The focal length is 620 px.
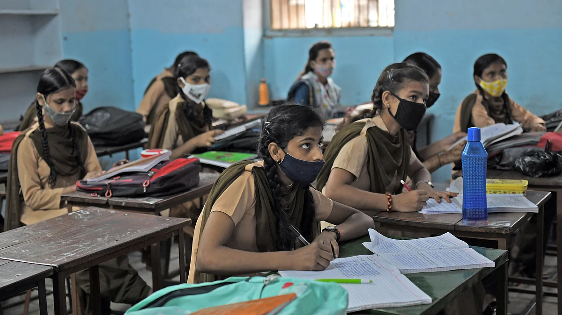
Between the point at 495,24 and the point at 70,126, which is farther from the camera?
the point at 495,24

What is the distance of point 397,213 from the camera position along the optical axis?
2553mm

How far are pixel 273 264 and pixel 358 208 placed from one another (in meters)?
0.87

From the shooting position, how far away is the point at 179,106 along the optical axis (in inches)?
172

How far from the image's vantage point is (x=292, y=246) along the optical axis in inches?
83.7

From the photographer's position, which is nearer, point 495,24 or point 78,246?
point 78,246

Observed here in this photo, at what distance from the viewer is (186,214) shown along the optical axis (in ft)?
12.6

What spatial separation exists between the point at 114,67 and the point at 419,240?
520 centimetres

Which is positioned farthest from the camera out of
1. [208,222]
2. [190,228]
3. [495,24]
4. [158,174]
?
[495,24]

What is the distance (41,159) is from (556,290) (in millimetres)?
3152

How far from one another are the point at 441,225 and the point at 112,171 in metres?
1.70

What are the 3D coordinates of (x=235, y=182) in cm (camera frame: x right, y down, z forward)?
(-15, 8, 204)

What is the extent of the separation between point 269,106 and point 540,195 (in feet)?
13.5

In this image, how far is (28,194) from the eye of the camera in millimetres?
3295

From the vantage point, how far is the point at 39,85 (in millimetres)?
3408

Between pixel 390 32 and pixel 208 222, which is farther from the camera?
pixel 390 32

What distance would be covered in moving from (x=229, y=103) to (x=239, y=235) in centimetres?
400

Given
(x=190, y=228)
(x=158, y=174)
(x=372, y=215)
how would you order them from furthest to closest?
(x=190, y=228), (x=158, y=174), (x=372, y=215)

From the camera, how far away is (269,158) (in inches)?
82.9

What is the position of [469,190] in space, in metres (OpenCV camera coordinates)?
(0.73, 0.13, 2.40)

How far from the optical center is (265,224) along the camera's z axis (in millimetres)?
2098

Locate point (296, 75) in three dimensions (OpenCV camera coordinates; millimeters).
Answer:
(166, -865, 6566)

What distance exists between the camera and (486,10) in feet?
16.6
